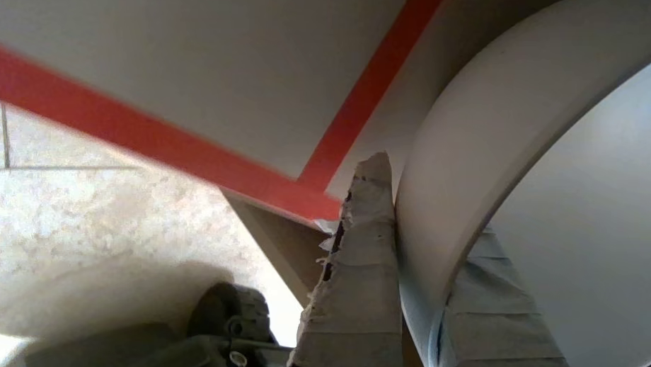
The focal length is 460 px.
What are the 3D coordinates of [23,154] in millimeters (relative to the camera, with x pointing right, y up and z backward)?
(-339, 32, -550)

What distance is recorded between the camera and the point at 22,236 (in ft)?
1.93

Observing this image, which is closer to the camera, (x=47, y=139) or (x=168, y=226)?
(x=47, y=139)

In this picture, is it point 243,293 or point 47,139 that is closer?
point 47,139

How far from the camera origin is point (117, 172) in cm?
61.0

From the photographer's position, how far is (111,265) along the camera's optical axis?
2.163 feet

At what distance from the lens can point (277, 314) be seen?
85.7 centimetres

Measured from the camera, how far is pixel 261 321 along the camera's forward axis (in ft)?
2.22

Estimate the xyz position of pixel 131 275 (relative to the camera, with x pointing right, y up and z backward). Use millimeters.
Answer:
(-276, -133, -681)

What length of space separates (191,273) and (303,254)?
14.76 inches

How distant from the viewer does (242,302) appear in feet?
2.20

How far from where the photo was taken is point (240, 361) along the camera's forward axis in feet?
1.82

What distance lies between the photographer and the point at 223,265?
752 mm

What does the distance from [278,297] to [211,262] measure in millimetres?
161

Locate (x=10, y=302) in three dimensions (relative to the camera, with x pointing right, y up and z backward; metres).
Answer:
(-0.400, -0.152, -0.615)

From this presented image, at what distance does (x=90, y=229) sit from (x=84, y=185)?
6.5cm

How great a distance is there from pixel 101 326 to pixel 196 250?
0.560 feet

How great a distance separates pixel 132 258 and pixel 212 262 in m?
0.12

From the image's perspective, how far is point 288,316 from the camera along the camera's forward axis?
871mm

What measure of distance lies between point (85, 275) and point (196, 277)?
152mm
